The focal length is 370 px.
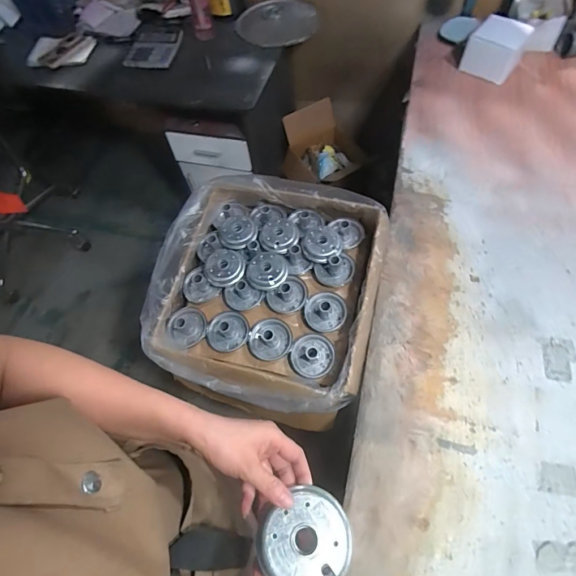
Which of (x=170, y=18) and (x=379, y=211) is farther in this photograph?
(x=170, y=18)

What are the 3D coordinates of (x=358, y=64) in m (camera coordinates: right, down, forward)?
(0.297, -0.941, 1.549)

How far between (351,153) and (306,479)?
1.776m

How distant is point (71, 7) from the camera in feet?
4.601

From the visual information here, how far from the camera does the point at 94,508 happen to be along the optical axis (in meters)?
0.240

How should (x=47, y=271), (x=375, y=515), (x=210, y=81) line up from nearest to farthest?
(x=375, y=515)
(x=210, y=81)
(x=47, y=271)

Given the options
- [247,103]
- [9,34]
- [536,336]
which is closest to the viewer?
[536,336]

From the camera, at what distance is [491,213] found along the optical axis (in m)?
0.886

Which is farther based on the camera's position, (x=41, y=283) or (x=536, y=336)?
(x=41, y=283)

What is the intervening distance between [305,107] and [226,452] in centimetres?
148.9

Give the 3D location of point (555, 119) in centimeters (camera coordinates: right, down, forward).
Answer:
(77.3, -48.6, 106.0)

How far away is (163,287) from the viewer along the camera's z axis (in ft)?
2.616

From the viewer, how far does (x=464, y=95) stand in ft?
3.635

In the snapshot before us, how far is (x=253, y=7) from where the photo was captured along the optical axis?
130.8 cm

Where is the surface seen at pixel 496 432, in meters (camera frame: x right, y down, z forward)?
(0.366, 0.253, 0.645)

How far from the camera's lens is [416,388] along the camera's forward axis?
2.255ft

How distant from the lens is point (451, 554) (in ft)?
1.855

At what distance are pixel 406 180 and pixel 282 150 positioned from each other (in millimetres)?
751

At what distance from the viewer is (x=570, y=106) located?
1.085 m

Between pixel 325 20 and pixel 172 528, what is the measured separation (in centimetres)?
168.5

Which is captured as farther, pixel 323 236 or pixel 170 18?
pixel 170 18

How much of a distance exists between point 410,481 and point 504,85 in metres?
1.145

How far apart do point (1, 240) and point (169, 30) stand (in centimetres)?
138.1
